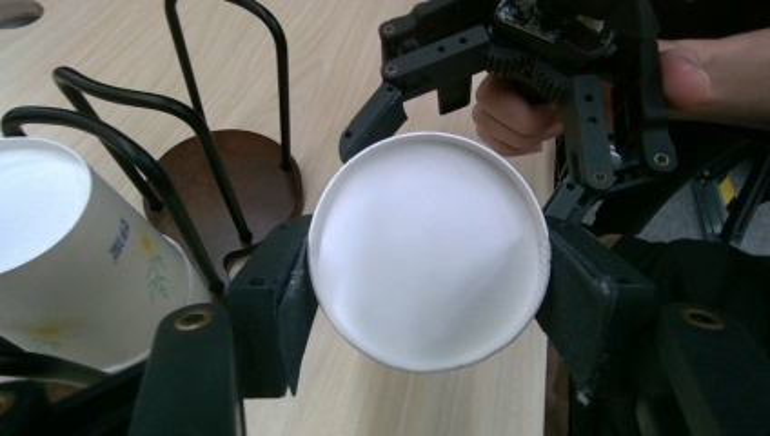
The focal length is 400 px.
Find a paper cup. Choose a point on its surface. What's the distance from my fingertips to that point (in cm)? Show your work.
Where the fingertips would meet: at (418, 244), depth: about 11.4 cm
Paper cup: at (429, 249), depth: about 8.6 cm
Ahead = object depth - fingertip depth = 8.6 - 11.4 = -2.8 cm
Right of the fingertips: about 0.0 cm
Down from the fingertips: about -0.1 cm
Distance = sqrt(ahead^2 + right^2 + down^2) = sqrt((-2.8)^2 + 0.0^2 + (-0.1)^2) = 2.8 cm
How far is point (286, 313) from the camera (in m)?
0.074
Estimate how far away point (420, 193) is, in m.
0.087
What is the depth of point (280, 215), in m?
0.274
